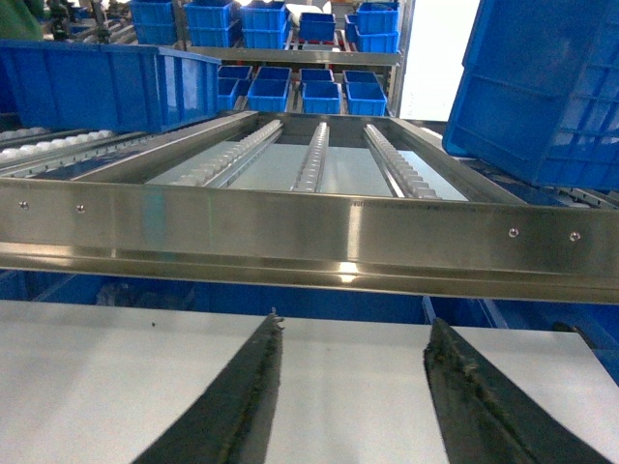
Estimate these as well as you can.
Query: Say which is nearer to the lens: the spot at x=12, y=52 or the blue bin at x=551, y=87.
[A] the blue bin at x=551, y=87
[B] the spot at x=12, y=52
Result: A
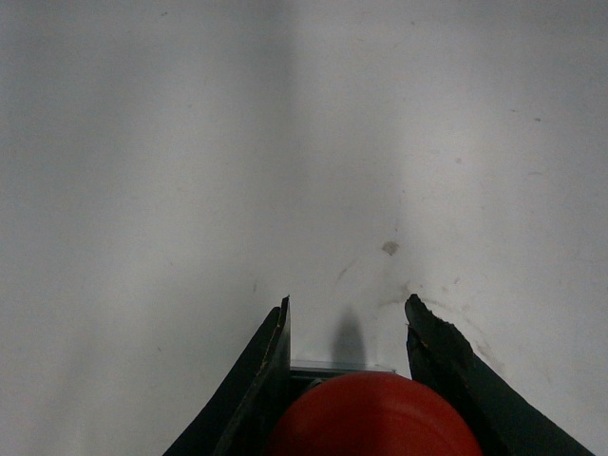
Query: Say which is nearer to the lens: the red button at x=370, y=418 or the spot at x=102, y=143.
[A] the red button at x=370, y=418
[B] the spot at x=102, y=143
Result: A
